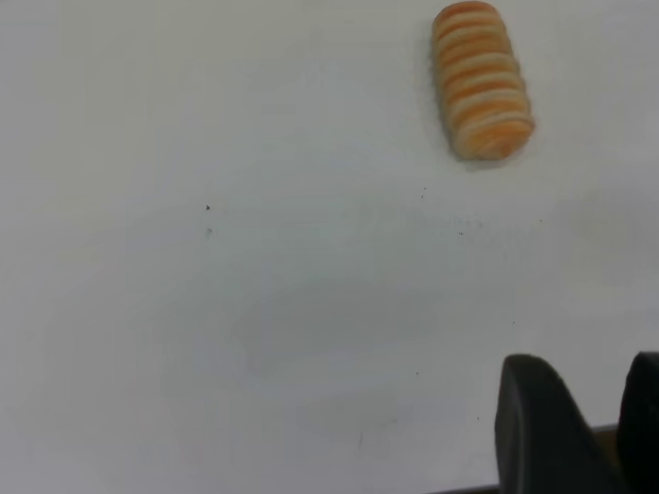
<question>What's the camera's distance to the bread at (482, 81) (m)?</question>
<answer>Around 0.486 metres</answer>
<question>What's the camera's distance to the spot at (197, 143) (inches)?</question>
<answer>Around 20.9 inches</answer>
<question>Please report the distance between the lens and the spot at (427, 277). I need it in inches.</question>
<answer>Around 18.1 inches</answer>
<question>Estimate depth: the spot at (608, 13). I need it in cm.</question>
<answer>Around 56.3 centimetres</answer>
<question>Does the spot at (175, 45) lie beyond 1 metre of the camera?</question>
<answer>No</answer>
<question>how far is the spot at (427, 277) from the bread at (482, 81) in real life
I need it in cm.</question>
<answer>Around 15.4 centimetres</answer>
